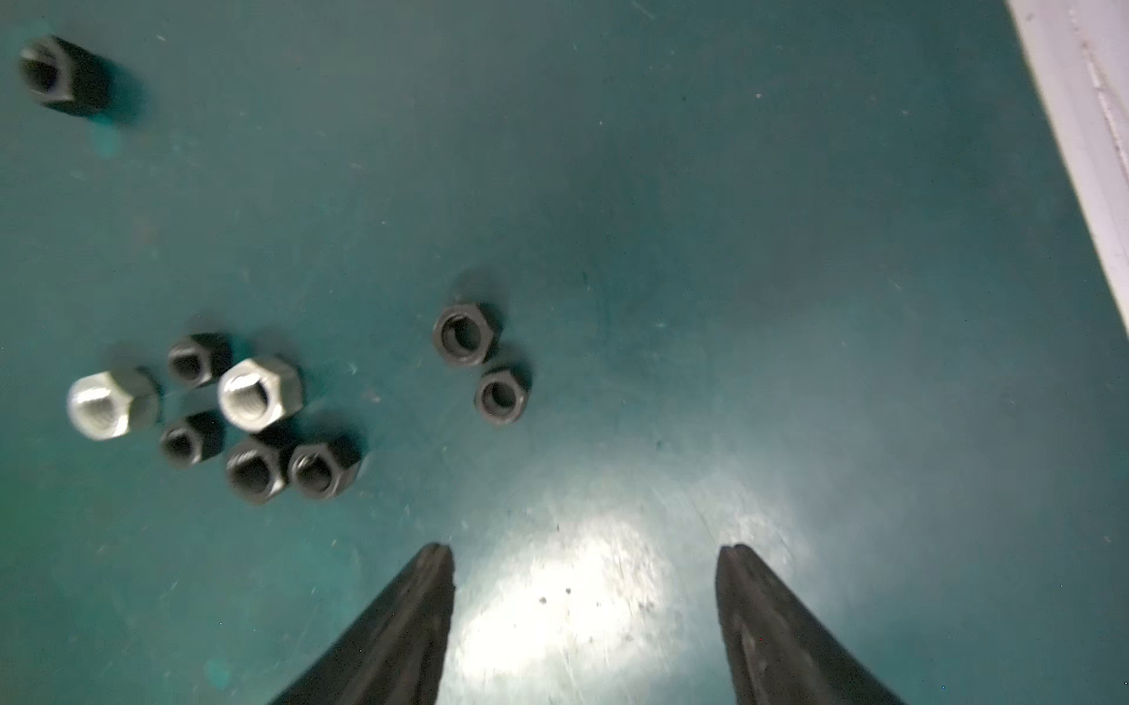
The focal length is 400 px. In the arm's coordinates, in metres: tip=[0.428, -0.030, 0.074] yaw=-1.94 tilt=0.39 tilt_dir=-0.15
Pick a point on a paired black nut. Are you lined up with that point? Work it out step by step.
Paired black nut: pixel (323, 463)
Spot straight below the gripper: (584, 472)
Gap right in the image ≈ -0.107 m
Gap up in the image ≈ -0.001 m
Image right, in the arm's axes = (cos(yaw), sin(yaw)) = (cos(-1.94), sin(-1.94)) = (-0.361, -0.933)
Image up, in the arm's axes = (-sin(yaw), cos(yaw)) = (0.933, -0.361)
Move = gap right × image right + gap up × image up = -0.107 × (-0.361, -0.933) + (-0.001) × (0.933, -0.361) = (0.038, 0.100) m
Target = tip + move = (0.428, -0.030) + (0.038, 0.100) = (0.466, 0.070) m
Distance to move = √(0.038² + 0.100²) = 0.107 m
Lined up (within 0.02 m)? 0.107 ≥ 0.02, so no
